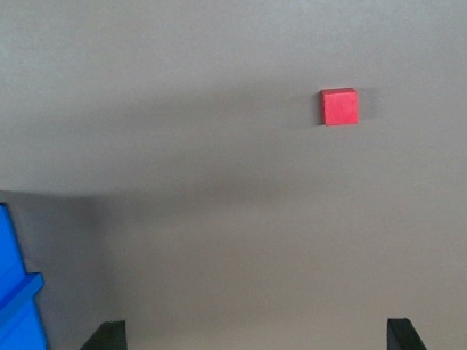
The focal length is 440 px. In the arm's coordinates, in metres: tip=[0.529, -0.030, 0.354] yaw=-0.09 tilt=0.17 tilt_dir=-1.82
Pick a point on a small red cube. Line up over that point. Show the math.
Small red cube: pixel (337, 106)
Going straight down, the gripper lands at: (282, 132)
Gap right in the image ≈ 0.059 m
Gap up in the image ≈ 0.033 m
Image right, in the arm's axes = (cos(yaw), sin(yaw)) = (cos(-0.09), sin(-0.09)) = (0.996, -0.090)
Image up, in the arm's axes = (-sin(yaw), cos(yaw)) = (0.090, 0.996)
Move = gap right * image right + gap up * image up = 0.059 * (0.996, -0.090) + 0.033 * (0.090, 0.996) = (0.062, 0.028) m
Target = tip + move = (0.529, -0.030) + (0.062, 0.028) = (0.591, -0.002) m
Distance to move = sqrt(0.062^2 + 0.028^2) = 0.068 m
Lined up before moving (within 0.02 m)? 0.068 >= 0.02, so no
